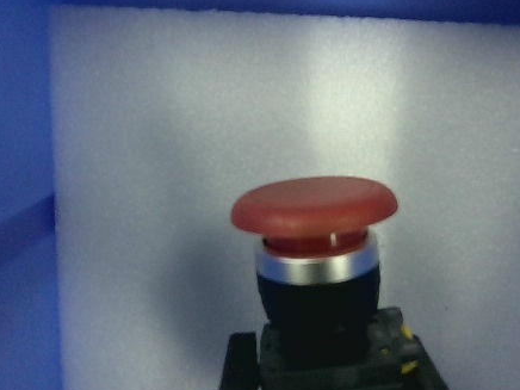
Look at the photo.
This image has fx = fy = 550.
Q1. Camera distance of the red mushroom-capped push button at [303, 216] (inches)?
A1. 5.2 inches

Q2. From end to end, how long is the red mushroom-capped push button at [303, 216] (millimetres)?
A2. 42 millimetres

